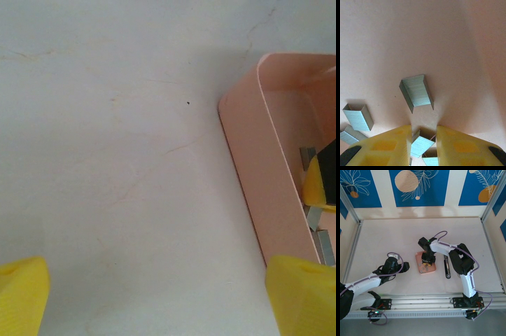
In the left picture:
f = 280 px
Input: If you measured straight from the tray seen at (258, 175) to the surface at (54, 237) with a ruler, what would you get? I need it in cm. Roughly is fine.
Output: 12
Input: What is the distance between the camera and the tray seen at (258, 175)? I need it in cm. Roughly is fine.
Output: 17
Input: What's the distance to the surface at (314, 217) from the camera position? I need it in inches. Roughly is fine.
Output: 9
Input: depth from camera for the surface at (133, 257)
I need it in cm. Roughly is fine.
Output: 14
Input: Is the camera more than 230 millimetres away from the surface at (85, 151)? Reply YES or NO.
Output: NO.
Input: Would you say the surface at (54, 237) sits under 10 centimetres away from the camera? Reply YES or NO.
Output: NO.
